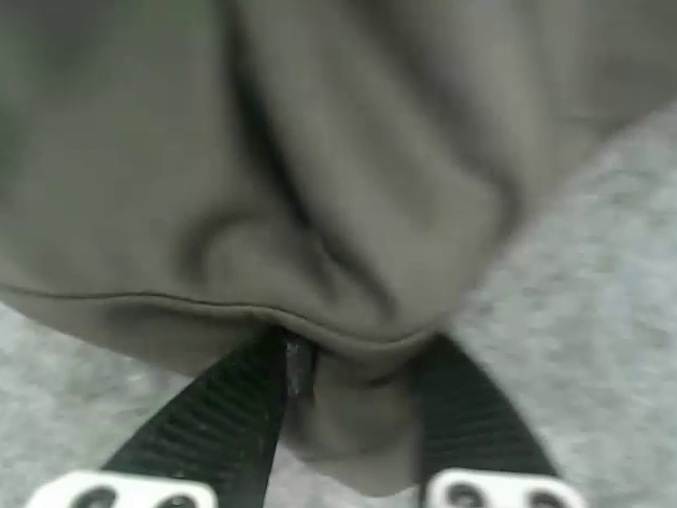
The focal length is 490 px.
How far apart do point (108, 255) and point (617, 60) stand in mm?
125

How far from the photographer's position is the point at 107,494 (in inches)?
2.90

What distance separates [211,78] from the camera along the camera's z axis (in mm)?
109

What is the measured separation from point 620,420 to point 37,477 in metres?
0.170

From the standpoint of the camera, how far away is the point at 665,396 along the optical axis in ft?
0.436

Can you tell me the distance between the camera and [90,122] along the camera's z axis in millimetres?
112

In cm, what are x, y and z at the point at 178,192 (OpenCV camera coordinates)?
(-3.8, -1.5, 11.4)

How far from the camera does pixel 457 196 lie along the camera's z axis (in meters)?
0.109

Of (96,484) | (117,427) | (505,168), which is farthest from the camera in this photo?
(117,427)

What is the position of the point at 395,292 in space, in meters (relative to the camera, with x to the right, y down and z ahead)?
(0.013, 0.009, 0.112)

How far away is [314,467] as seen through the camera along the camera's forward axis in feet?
0.444

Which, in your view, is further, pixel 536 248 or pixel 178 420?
pixel 536 248

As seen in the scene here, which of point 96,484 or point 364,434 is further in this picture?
point 364,434

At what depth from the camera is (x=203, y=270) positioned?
0.387 ft

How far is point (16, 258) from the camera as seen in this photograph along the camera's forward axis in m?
0.117

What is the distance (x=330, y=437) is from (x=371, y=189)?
2.60 inches

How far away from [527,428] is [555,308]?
45 mm

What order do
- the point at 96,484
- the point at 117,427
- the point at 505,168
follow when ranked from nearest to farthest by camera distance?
the point at 96,484, the point at 505,168, the point at 117,427

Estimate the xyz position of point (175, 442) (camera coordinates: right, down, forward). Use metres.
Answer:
(-0.028, 0.033, 0.086)

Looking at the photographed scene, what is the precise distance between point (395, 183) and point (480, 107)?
0.024 meters

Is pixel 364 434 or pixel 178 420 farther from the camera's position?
pixel 364 434

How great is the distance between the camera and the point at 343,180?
0.107 metres

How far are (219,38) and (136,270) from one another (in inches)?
2.24
